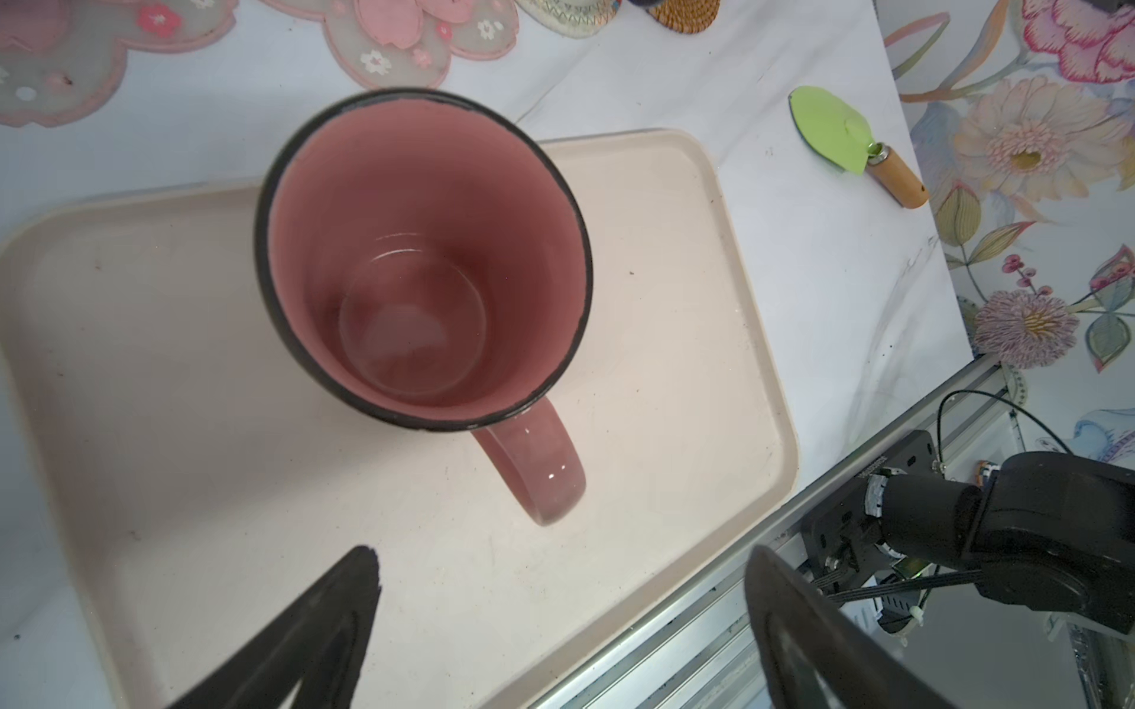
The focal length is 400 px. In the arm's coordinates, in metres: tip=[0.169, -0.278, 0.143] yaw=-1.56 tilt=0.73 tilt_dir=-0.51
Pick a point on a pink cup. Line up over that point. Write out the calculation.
Pink cup: at (404, 156)
Where the gripper would land: (457, 482)
Gap right in the image ≈ -0.038 m
Gap up in the image ≈ 0.106 m
Image right, in the arm's axes = (cos(yaw), sin(yaw)) = (cos(-1.56), sin(-1.56)) = (0.011, -1.000)
Image up, in the arm's axes = (-sin(yaw), cos(yaw)) = (1.000, 0.011)
Move = gap right * image right + gap up * image up = -0.038 * (0.011, -1.000) + 0.106 * (1.000, 0.011) = (0.106, 0.039) m
Target = tip + move = (0.169, -0.278) + (0.106, 0.039) = (0.275, -0.239) m
Length of the move = sqrt(0.106^2 + 0.039^2) = 0.113 m
Lined up before moving (within 0.02 m)? 0.113 >= 0.02, so no
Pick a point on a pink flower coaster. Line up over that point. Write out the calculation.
Pink flower coaster: at (392, 40)
Where the gripper would land: (457, 482)
Gap right in the image ≈ -0.045 m
Gap up in the image ≈ 0.229 m
Image right, in the arm's axes = (cos(yaw), sin(yaw)) = (cos(-1.56), sin(-1.56)) = (0.011, -1.000)
Image up, in the arm's axes = (-sin(yaw), cos(yaw)) = (1.000, 0.011)
Move = gap right * image right + gap up * image up = -0.045 * (0.011, -1.000) + 0.229 * (1.000, 0.011) = (0.229, 0.048) m
Target = tip + move = (0.169, -0.278) + (0.229, 0.048) = (0.398, -0.230) m
Length of the move = sqrt(0.229^2 + 0.048^2) = 0.234 m
Lined up before moving (within 0.02 m)? 0.234 >= 0.02, so no
